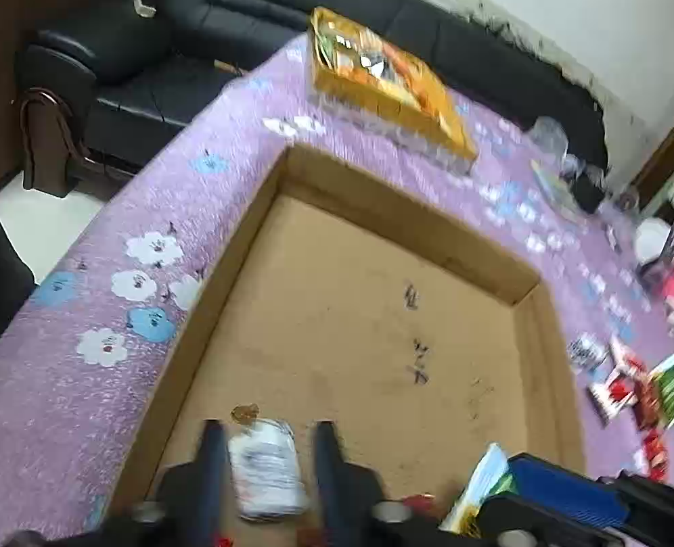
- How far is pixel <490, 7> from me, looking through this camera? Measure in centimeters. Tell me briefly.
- Roughly 133.2 cm from the viewpoint.
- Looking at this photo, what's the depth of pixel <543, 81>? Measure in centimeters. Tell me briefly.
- Depth: 133.8 cm.
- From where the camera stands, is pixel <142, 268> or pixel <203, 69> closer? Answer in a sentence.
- I'd say pixel <142, 268>.
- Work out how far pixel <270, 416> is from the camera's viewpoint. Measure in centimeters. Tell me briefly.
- Somewhere near 16.0 cm.
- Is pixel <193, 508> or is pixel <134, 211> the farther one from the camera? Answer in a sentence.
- Pixel <134, 211>, it's more distant.
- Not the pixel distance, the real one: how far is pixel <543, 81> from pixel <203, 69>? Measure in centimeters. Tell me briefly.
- Somewhere around 121.7 cm.
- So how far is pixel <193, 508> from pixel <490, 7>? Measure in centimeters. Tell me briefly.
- ~180.8 cm
